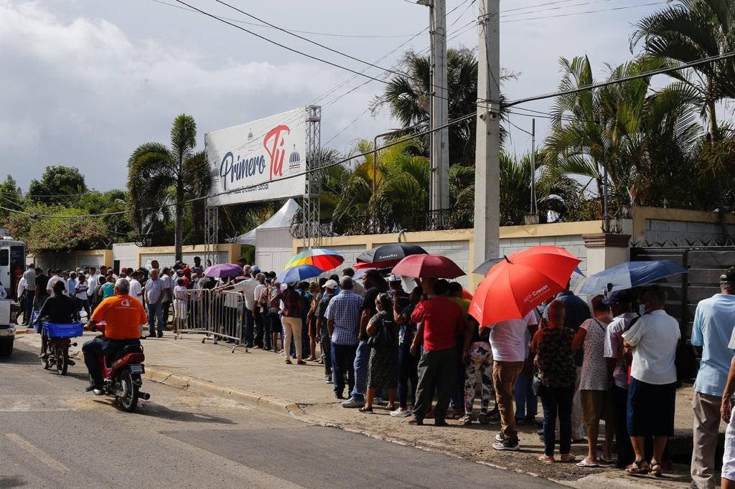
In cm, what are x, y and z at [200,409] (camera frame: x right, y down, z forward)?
(-238, 236, 1121)

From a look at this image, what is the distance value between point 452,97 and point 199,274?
39.5 feet

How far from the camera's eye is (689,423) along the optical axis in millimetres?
10258

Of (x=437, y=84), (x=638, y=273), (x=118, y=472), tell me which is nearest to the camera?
(x=118, y=472)

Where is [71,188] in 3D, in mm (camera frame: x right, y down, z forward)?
(-26254, -4933, 69812)

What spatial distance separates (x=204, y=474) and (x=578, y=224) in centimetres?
879

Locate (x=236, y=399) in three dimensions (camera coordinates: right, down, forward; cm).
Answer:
(-203, 240, 1220)

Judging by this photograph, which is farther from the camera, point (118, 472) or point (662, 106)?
point (662, 106)

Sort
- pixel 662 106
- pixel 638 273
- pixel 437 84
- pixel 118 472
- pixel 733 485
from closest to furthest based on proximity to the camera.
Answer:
pixel 733 485 → pixel 118 472 → pixel 638 273 → pixel 662 106 → pixel 437 84

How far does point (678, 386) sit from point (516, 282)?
512 cm

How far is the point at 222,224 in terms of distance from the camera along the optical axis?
134 ft

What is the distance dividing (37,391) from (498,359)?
23.7ft

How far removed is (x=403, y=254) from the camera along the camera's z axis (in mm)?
13617

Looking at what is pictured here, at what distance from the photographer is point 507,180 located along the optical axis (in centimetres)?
1798

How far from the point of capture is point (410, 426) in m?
10.1

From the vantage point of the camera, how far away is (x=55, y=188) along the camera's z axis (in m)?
69.9

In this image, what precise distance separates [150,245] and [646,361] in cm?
3315

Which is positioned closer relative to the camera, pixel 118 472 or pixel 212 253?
pixel 118 472

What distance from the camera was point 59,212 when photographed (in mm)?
53031

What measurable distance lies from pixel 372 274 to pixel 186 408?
3.28m

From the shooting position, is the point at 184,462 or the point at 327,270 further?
the point at 327,270

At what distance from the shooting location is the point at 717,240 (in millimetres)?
14812

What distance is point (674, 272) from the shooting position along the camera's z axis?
343 inches
